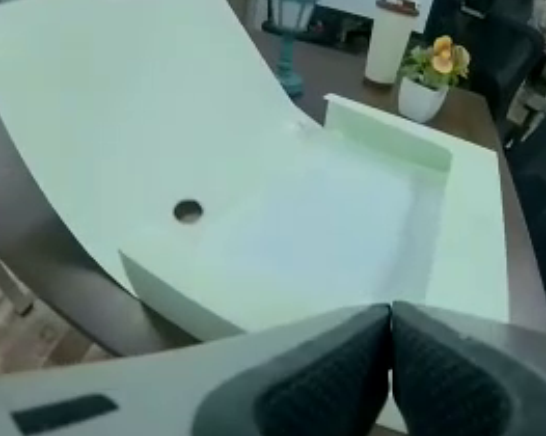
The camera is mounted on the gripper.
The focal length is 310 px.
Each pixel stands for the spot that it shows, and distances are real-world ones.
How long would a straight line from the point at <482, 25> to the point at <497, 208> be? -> Looks like 94.6 cm.
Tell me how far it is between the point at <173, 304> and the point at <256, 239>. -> Estimated: 9.8 cm.
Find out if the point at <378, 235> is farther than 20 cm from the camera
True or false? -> true
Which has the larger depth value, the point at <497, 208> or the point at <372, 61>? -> That would be the point at <372, 61>.
